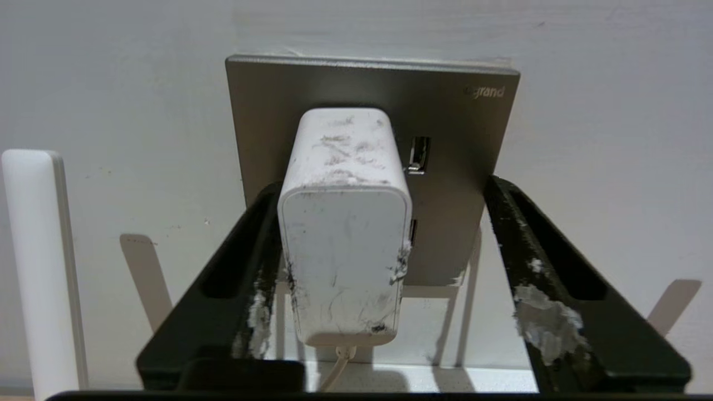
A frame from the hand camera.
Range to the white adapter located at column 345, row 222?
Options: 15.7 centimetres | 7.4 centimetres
7.4 centimetres
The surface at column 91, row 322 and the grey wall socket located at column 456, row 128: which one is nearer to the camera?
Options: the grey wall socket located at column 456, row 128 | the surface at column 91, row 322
the grey wall socket located at column 456, row 128
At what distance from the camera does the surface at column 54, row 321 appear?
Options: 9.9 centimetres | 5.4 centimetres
9.9 centimetres
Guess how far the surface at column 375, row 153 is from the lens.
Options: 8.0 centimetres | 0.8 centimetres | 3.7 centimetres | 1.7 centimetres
8.0 centimetres
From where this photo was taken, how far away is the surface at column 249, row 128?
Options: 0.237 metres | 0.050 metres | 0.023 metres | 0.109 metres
0.109 metres
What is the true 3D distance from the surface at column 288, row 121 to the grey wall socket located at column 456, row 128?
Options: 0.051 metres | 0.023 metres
0.051 metres
